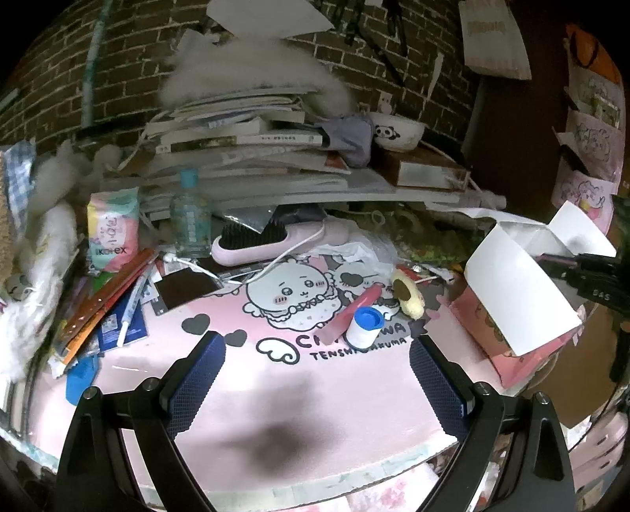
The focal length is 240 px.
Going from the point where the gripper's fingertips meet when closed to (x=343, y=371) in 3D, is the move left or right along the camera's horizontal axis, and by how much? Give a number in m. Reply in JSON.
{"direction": "right", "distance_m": 0.027}

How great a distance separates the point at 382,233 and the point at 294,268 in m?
0.18

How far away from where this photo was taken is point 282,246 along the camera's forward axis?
29.9cm

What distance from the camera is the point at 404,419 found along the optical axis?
0.560 ft

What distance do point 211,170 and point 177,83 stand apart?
207 mm

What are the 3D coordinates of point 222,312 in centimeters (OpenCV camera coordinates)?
(-9.3, 4.4, 23.1)

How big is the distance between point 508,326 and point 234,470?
250 millimetres

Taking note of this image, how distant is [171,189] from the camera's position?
0.898 feet

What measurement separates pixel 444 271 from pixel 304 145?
0.955 feet

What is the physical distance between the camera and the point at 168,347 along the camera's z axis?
0.18 meters

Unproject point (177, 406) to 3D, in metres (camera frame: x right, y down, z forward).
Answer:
(-0.047, 0.047, 0.063)

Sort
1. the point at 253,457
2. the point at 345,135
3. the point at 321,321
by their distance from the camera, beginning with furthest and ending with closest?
the point at 345,135 > the point at 321,321 > the point at 253,457

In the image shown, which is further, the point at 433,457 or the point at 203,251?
the point at 203,251

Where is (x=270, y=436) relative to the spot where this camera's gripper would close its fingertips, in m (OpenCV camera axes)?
(-0.033, 0.090, 0.016)

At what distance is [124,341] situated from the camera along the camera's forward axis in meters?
0.17

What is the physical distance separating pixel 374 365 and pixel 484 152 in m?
0.79

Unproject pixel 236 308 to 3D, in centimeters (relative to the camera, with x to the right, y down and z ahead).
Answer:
(-8.0, 4.1, 23.8)

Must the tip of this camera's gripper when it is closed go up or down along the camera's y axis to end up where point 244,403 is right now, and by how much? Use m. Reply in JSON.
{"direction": "down", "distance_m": 0.071}

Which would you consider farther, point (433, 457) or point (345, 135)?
point (345, 135)

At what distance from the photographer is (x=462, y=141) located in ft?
2.21

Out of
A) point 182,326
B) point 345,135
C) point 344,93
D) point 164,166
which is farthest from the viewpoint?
point 344,93

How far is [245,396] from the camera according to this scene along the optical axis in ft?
0.55

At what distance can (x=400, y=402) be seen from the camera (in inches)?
7.25

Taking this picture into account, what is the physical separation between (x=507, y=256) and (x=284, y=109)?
332mm

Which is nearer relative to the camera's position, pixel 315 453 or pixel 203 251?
pixel 315 453

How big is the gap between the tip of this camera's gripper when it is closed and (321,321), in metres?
0.12

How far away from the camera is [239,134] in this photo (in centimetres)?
29.7
